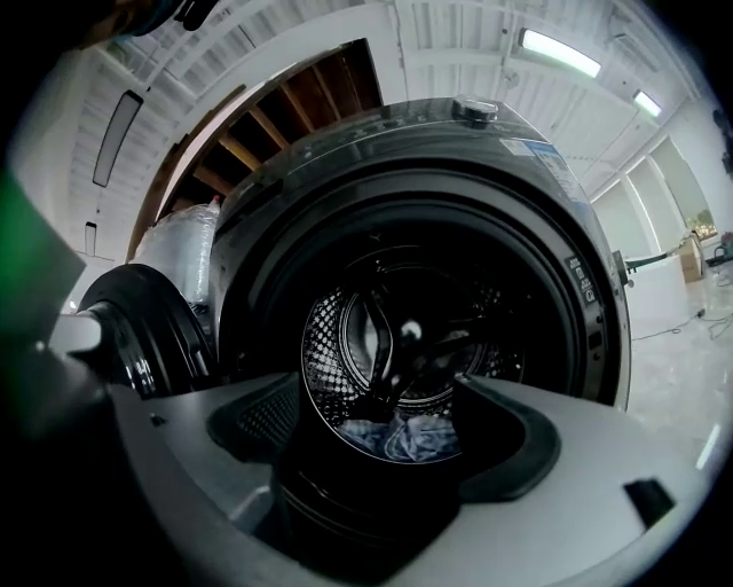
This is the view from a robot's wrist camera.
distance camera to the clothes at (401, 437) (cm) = 23
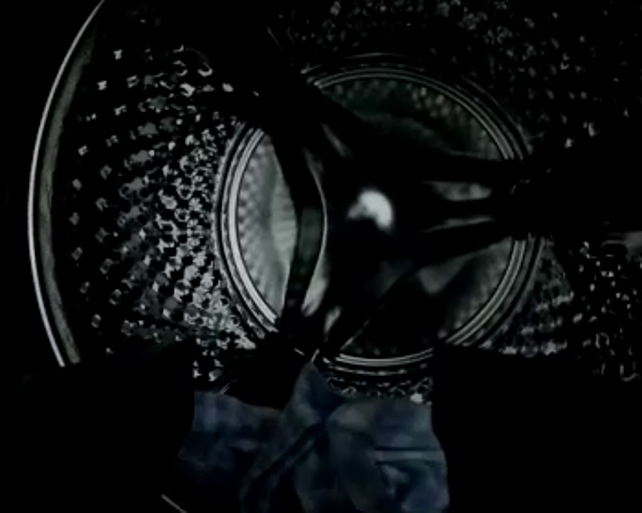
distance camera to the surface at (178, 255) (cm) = 37
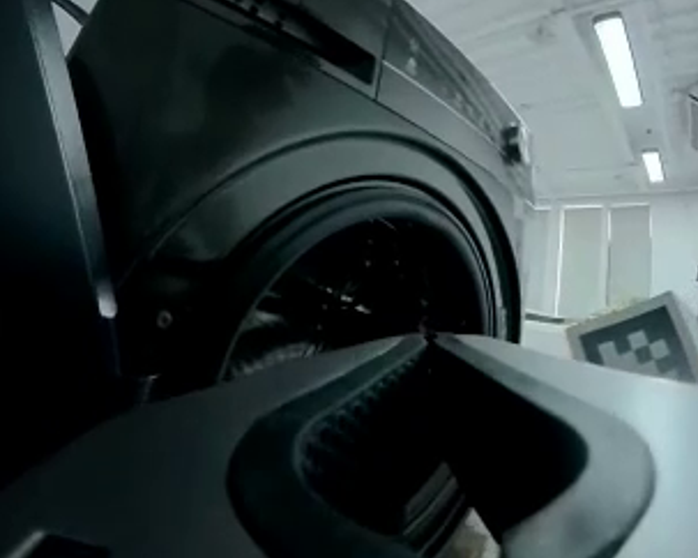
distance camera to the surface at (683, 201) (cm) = 355
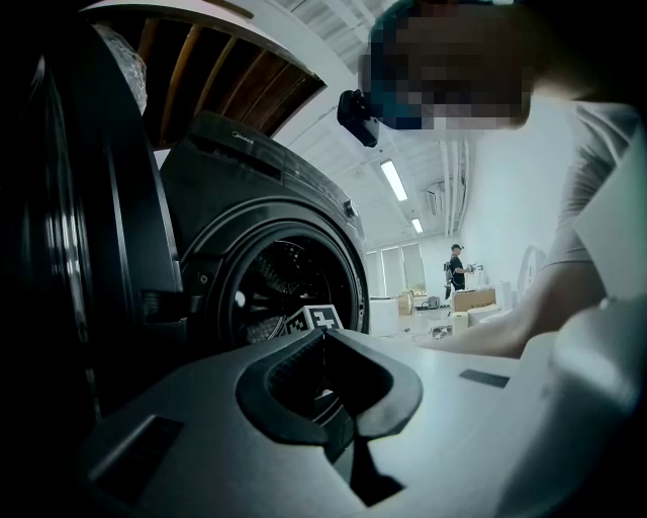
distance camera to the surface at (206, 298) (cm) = 16
